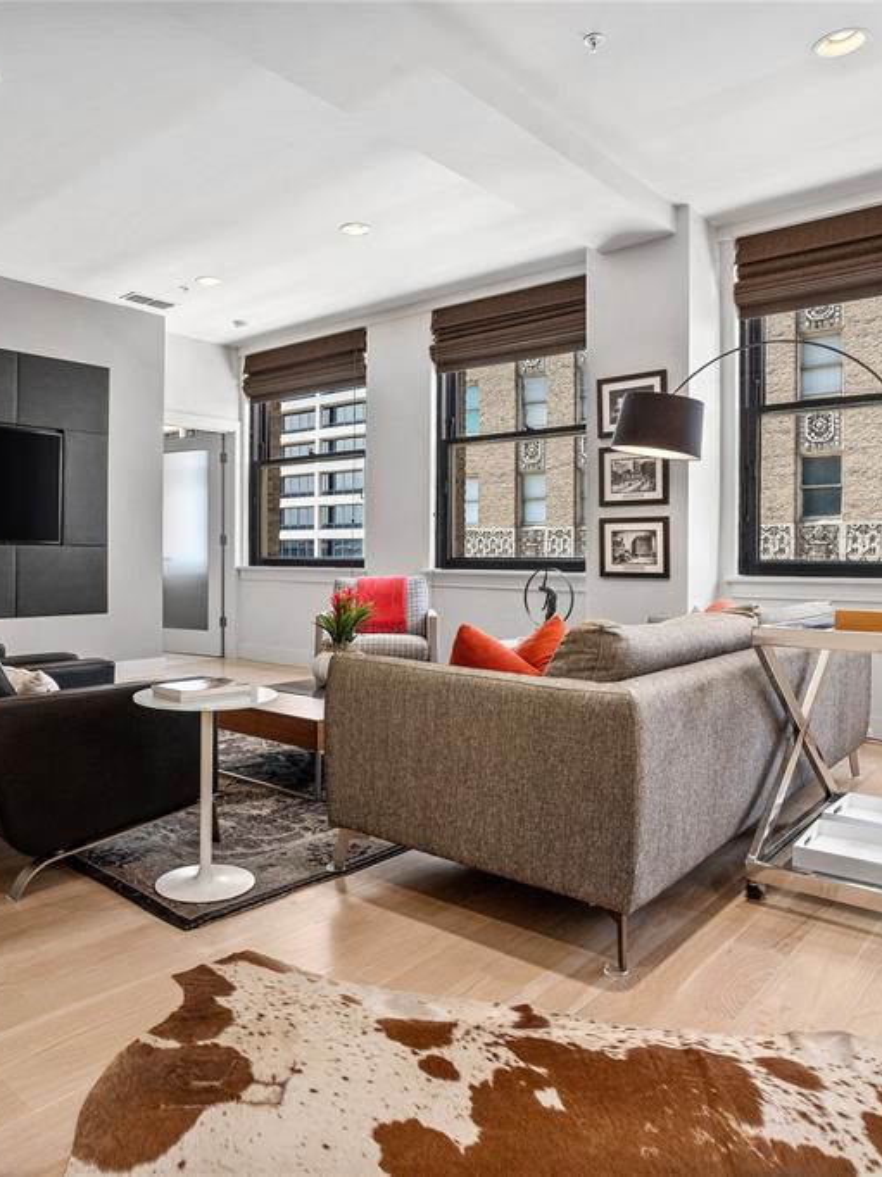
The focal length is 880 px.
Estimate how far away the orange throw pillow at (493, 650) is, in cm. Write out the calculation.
Edges: (450, 654), (540, 671)
Actual size ≈ 25.6 cm
Apparent size = √((540 - 450)² + (671 - 654)²) = 92 px
Depth = focal length × actual size / apparent size = 880 × 25.6 / 92 = 244.9 cm
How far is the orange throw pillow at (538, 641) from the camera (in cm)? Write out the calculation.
Edges: (564, 620), (525, 663)
Actual size ≈ 18.3 cm
Apparent size = √((564 - 525)² + (663 - 620)²) = 58 px
Depth = focal length × actual size / apparent size = 880 × 18.3 / 58 = 277.7 cm
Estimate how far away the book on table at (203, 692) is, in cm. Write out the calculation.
Edges: (151, 693), (255, 686)
Actual size ≈ 29.0 cm
Apparent size = √((255 - 151)² + (693 - 686)²) = 104 px
Depth = focal length × actual size / apparent size = 880 × 29.0 / 104 = 245.4 cm
